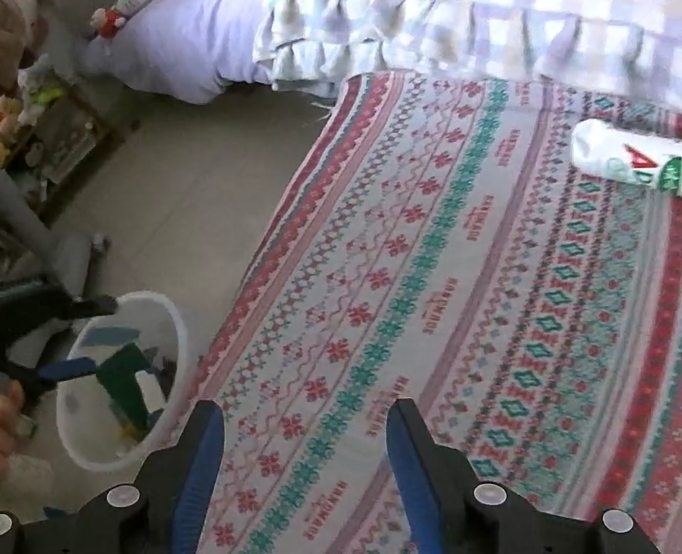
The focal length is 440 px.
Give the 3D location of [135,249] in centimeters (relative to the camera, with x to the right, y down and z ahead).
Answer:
(-52.5, -7.4, 105.3)

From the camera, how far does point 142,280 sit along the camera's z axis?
3.154 ft

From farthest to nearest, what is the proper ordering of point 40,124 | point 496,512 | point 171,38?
point 40,124
point 171,38
point 496,512

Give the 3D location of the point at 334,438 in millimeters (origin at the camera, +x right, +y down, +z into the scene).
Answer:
(-3, 95, 250)

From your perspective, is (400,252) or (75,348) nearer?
(400,252)

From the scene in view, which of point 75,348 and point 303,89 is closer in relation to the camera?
point 75,348

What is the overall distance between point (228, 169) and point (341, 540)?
0.979 meters

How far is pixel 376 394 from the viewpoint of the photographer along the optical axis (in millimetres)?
254

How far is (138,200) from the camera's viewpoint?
1.195 metres

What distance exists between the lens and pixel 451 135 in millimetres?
343

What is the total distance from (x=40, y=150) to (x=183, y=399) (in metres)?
1.620

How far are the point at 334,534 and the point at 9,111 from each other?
1730 millimetres

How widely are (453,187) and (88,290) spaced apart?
3.479 feet

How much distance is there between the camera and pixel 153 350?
0.482 m

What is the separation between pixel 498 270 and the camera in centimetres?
26.5

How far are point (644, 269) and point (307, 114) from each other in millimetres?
946

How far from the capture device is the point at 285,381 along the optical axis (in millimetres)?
285

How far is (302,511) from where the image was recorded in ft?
0.759

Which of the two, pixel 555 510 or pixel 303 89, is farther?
pixel 303 89

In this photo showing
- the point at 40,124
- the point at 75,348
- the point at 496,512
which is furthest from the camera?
the point at 40,124

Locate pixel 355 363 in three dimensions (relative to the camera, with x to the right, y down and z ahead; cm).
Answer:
(0.9, 5.4, 27.2)

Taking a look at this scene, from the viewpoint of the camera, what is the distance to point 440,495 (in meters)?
0.077

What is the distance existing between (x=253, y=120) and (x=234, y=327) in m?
0.956
